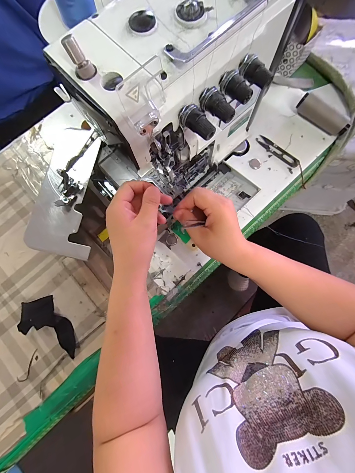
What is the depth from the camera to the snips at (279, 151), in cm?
43.2
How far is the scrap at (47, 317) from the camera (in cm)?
36.8
